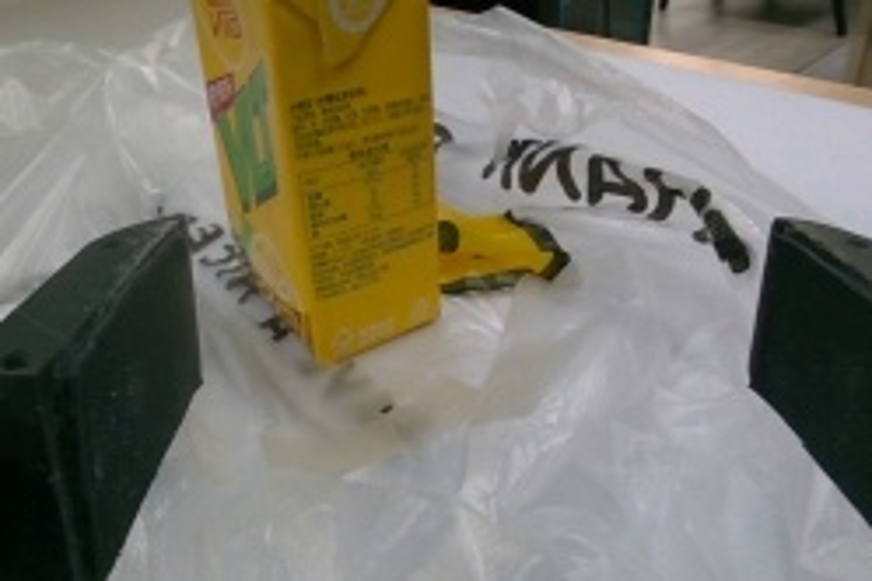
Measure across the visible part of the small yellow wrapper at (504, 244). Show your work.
Real size: about 2.5 cm
Opposite edges: (504, 211), (504, 285)
Size in pixels = 285 - 211 = 74 px
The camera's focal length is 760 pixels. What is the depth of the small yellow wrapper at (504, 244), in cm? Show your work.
Depth = focal length * real size / size in pixels = 760 * 2.5 / 74 = 25.7 cm
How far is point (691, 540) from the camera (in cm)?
15.2
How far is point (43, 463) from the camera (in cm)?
6.8
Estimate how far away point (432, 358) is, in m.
0.213
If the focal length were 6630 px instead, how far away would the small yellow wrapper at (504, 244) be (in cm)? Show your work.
Depth = focal length * real size / size in pixels = 6630 * 2.5 / 74 = 224.0 cm
